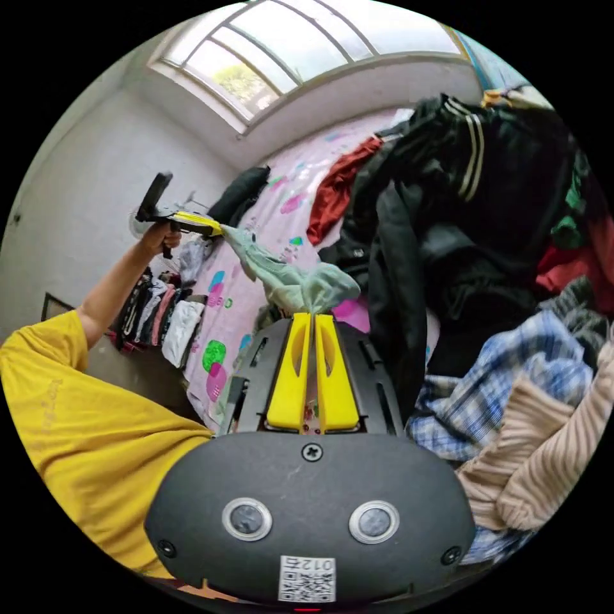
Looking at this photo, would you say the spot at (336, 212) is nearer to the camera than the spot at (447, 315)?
No.
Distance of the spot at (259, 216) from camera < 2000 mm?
Yes.
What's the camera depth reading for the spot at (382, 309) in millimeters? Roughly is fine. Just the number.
369
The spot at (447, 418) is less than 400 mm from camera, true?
Yes.
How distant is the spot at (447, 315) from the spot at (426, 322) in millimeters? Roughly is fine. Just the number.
62
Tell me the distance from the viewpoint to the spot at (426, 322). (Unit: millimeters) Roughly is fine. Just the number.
305
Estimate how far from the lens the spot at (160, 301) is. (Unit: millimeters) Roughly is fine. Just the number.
1079
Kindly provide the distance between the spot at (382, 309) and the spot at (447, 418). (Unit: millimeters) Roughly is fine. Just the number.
256
